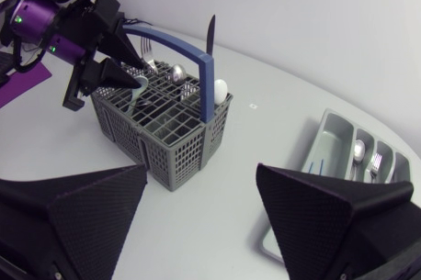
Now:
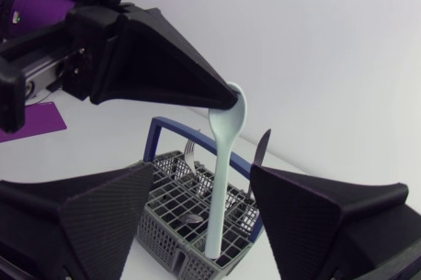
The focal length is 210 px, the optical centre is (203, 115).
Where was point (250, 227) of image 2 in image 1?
[205, 109]
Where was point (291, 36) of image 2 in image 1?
out of view
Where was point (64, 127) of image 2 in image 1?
[50, 75]
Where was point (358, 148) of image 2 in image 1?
[340, 43]
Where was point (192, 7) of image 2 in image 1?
out of view
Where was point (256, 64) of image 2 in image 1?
out of view
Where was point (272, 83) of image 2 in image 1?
out of view
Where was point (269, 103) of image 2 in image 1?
[241, 6]
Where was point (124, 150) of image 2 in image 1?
hidden
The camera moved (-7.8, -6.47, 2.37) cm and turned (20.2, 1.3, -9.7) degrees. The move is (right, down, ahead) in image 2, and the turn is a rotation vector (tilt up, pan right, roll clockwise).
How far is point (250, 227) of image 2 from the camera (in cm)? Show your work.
In image 1: (205, 109)
Lens distortion: too large to triangulate
Depth ≈ 26.4 cm
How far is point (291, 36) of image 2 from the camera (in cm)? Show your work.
In image 1: out of view, so can't triangulate
Depth ≈ 64.1 cm
